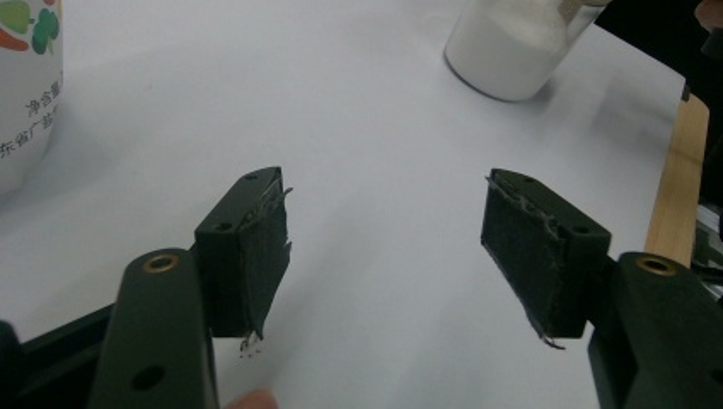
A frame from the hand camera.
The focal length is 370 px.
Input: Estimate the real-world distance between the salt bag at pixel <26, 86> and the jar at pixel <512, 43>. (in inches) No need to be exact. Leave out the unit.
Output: 10
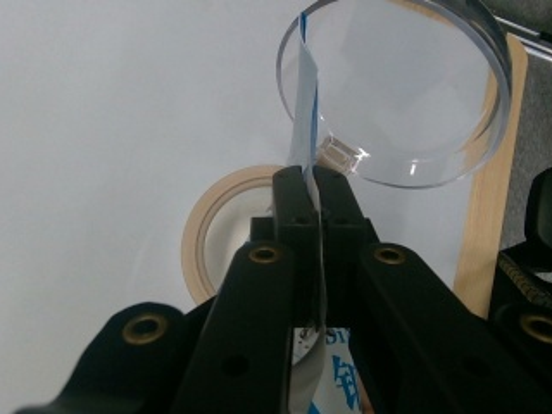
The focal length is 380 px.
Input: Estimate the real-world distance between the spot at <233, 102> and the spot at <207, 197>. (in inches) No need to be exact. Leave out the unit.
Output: 5
